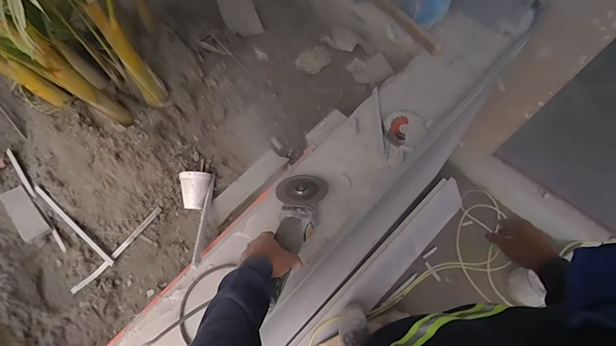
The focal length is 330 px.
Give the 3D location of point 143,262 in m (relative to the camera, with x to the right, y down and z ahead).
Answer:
(-0.413, 0.224, 0.835)

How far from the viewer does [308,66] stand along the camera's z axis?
1.072 m

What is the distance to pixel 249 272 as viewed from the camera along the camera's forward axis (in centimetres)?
44.5

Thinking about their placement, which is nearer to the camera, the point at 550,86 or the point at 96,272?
the point at 96,272

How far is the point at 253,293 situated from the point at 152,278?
1.662 feet

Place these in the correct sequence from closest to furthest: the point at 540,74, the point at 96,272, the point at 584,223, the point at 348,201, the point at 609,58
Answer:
the point at 348,201 < the point at 96,272 < the point at 609,58 < the point at 540,74 < the point at 584,223

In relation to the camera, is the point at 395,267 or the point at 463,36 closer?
the point at 463,36

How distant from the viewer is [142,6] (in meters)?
0.951

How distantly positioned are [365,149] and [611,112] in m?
1.111

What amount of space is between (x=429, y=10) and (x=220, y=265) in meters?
0.819

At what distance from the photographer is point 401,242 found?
1.561 metres

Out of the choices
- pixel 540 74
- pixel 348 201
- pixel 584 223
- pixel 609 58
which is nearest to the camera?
pixel 348 201

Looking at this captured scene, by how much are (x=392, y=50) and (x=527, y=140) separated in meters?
0.839

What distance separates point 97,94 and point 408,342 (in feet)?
2.689

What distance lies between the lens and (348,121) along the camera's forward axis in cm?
80.3

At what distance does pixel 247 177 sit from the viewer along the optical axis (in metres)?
0.897

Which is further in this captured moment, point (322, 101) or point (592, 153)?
point (592, 153)

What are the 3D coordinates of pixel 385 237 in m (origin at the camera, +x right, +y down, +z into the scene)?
(0.348, 0.290, 1.483)

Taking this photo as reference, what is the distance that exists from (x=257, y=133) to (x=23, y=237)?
666mm

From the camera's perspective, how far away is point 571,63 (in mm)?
1065

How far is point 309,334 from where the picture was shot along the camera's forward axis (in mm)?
1336

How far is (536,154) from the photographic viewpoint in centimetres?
144.8

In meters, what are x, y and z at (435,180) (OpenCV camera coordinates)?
(0.612, 0.035, 1.589)
